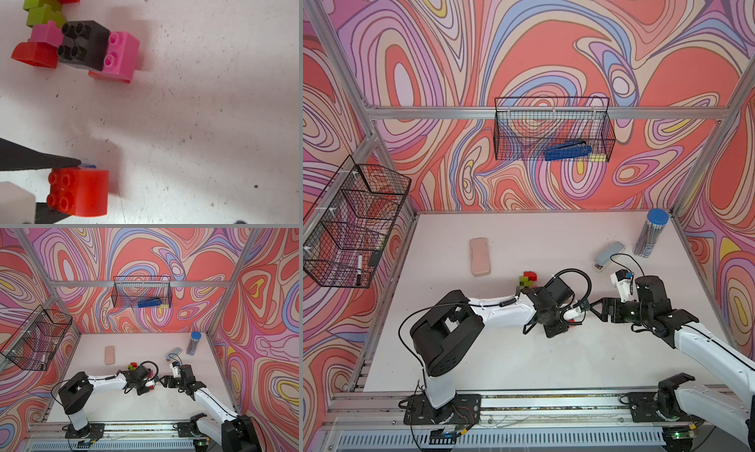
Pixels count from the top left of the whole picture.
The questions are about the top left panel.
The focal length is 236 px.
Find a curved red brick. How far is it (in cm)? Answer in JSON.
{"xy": [81, 193], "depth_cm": 18.5}
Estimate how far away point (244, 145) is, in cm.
16.1
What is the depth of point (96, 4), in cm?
26.9
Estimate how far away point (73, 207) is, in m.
0.185
